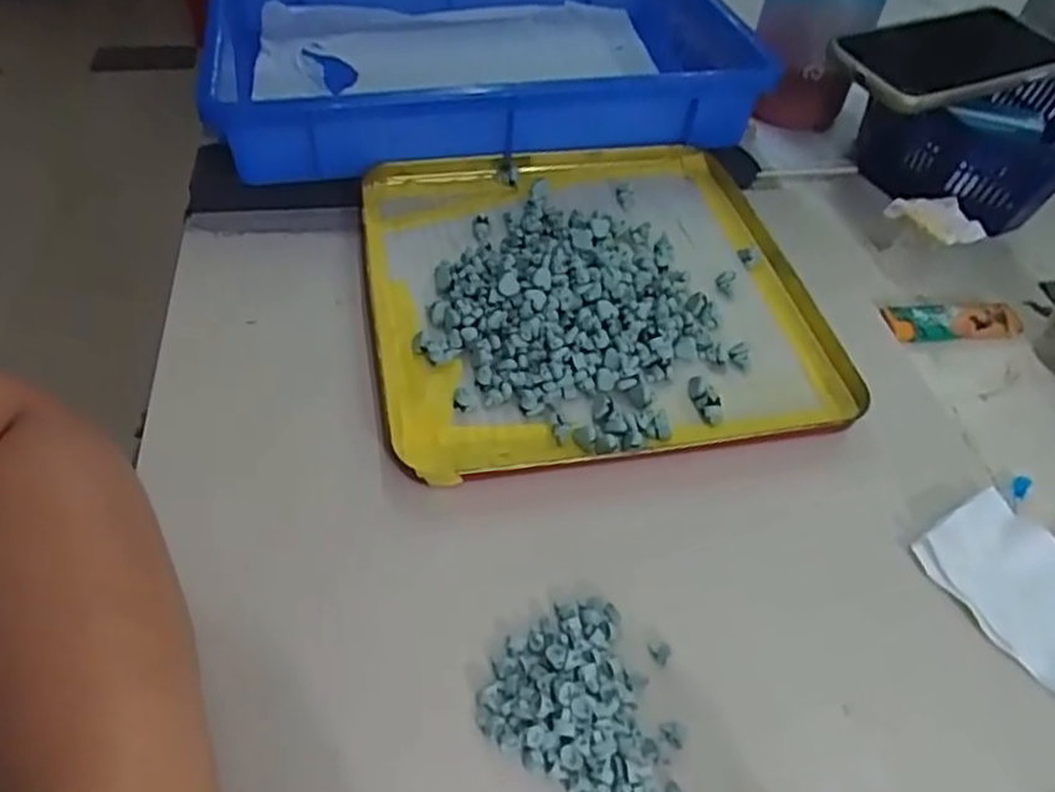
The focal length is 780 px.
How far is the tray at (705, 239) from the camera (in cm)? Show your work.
Edge pixels: (376, 372), (860, 372)
Actual span ~ 27.2 cm
Span in the image = 860 - 376 = 484 px
Depth = focal length * actual span / span in the image = 780 * 27.2 / 484 = 43.8 cm
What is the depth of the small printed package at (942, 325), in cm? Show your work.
Edge pixels: (885, 323), (1018, 318)
Actual span ~ 7.6 cm
Span in the image = sqrt((1018 - 885)**2 + (323 - 318)**2) = 133 px
Depth = focal length * actual span / span in the image = 780 * 7.6 / 133 = 44.6 cm
